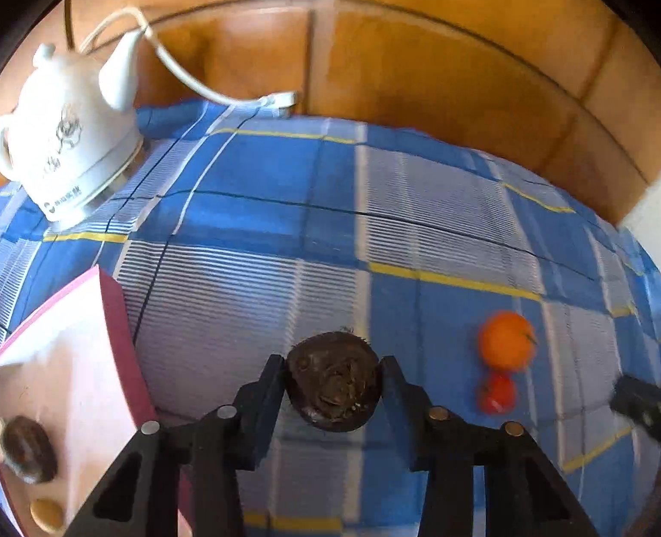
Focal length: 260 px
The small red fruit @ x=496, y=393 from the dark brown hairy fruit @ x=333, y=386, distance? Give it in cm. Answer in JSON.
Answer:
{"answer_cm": 10.0}
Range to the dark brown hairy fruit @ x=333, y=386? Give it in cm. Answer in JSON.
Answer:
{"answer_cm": 9.3}
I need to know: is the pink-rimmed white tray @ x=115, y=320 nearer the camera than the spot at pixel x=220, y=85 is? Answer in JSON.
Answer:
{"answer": true}
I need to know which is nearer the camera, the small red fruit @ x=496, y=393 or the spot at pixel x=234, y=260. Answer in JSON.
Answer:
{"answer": "small red fruit @ x=496, y=393"}
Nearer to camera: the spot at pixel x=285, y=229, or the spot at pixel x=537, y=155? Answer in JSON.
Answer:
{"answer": "spot at pixel x=285, y=229"}
